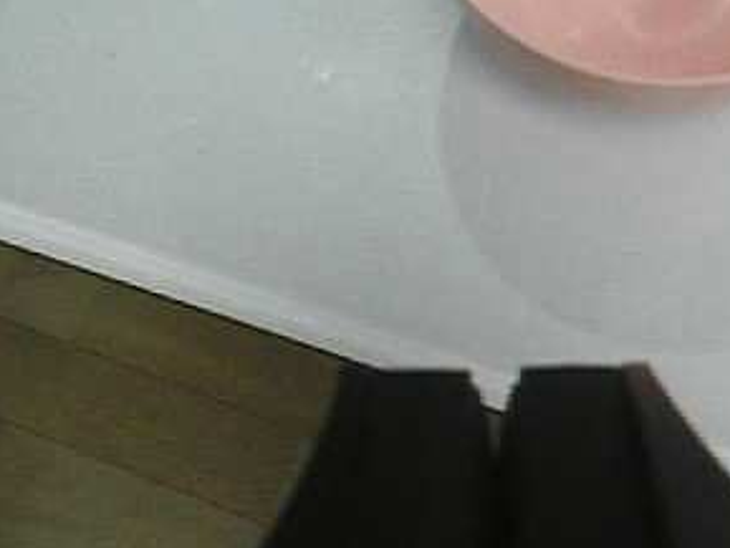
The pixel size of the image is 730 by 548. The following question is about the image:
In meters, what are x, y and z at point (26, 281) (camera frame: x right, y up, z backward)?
(-0.314, -0.004, -1.206)

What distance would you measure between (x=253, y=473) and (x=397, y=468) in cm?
104.8

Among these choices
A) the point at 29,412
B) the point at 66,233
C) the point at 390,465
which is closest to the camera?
the point at 390,465

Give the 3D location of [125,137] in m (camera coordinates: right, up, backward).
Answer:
(-0.070, 0.040, -0.371)

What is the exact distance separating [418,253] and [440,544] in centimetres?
26.7

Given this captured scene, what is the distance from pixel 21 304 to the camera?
120.0cm

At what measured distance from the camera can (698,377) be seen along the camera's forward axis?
334mm

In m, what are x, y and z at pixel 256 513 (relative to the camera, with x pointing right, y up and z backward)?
(-0.091, -0.203, -1.115)

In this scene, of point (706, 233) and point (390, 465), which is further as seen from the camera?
point (706, 233)

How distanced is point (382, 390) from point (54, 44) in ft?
0.997

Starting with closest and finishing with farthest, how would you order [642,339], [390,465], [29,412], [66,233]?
[390,465] < [642,339] < [66,233] < [29,412]

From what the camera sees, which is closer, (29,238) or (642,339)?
(642,339)

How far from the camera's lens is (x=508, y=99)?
1.206 feet

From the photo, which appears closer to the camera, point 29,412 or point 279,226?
point 279,226

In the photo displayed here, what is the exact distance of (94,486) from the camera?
3.731 ft

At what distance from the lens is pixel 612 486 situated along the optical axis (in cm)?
9.5

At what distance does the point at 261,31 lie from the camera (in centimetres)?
38.1

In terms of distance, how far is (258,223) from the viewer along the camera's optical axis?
0.360m

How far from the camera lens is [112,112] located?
14.75 inches

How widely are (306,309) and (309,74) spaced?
0.074 m

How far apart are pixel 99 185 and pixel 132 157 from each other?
0.040 feet

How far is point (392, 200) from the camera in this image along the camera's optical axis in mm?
359

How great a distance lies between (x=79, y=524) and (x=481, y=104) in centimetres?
84.9
